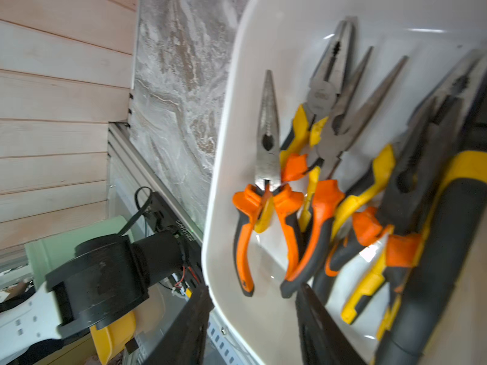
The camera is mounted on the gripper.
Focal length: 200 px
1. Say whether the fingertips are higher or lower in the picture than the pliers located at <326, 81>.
The fingertips are lower in the picture.
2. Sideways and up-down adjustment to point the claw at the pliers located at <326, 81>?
You'd go 4.7 cm right and 8.2 cm up.
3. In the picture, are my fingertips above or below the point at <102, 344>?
In the picture, the fingertips are above the point at <102, 344>.
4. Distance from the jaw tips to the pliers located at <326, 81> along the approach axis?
9.1 cm along the approach axis.
